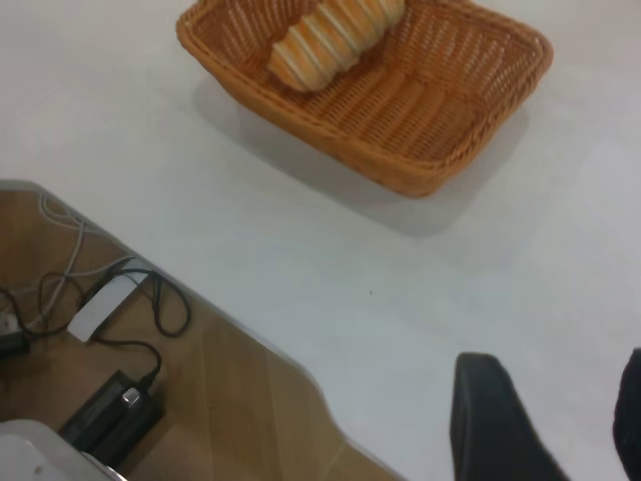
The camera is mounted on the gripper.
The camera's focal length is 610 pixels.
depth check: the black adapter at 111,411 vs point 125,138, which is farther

the black adapter at 111,411

